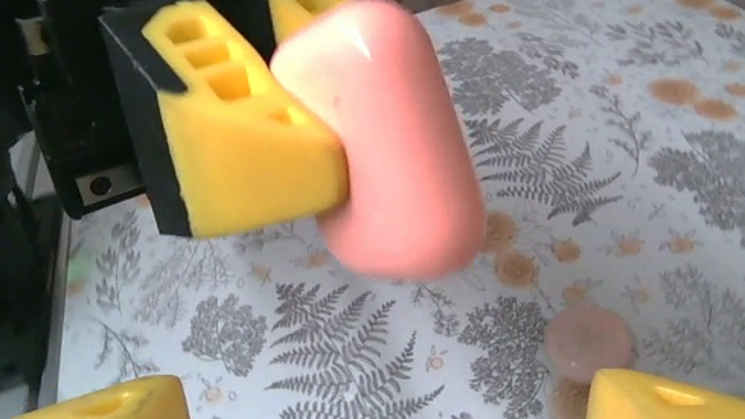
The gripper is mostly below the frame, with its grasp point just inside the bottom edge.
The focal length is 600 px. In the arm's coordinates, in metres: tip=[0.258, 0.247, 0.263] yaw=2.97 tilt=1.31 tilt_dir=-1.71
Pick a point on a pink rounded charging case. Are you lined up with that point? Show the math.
Pink rounded charging case: at (364, 67)
Where the gripper would land, going straight down: below the image
Error right in the image ≈ 0.000 m
Error up in the image ≈ 0.050 m
Image right, in the arm's axes = (cos(yaw), sin(yaw)) = (cos(2.97), sin(2.97)) = (-0.985, 0.171)
Image up, in the arm's axes = (-sin(yaw), cos(yaw)) = (-0.171, -0.985)
Move = error right × image right + error up × image up = 0.000 × (-0.985, 0.171) + 0.050 × (-0.171, -0.985) = (-0.009, -0.049) m
Goal = tip + move = (0.258, 0.247) + (-0.009, -0.049) = (0.249, 0.198) m
Distance to move = √((-0.009)² + (-0.049)²) = 0.050 m
Lined up (within 0.02 m)? 0.050 ≥ 0.02, so no
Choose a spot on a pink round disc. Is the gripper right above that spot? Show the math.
Pink round disc: at (587, 339)
Where the gripper would land, going straight down: below the image
Error right in the image ≈ 0.094 m
Error up in the image ≈ 0.155 m
Image right, in the arm's axes = (cos(yaw), sin(yaw)) = (cos(2.97), sin(2.97)) = (-0.985, 0.171)
Image up, in the arm's axes = (-sin(yaw), cos(yaw)) = (-0.171, -0.985)
Move = error right × image right + error up × image up = 0.094 × (-0.985, 0.171) + 0.155 × (-0.171, -0.985) = (-0.119, -0.137) m
Goal = tip + move = (0.258, 0.247) + (-0.119, -0.137) = (0.139, 0.110) m
Distance to move = √((-0.119)² + (-0.137)²) = 0.181 m
Lined up (within 0.02 m)? 0.181 ≥ 0.02, so no
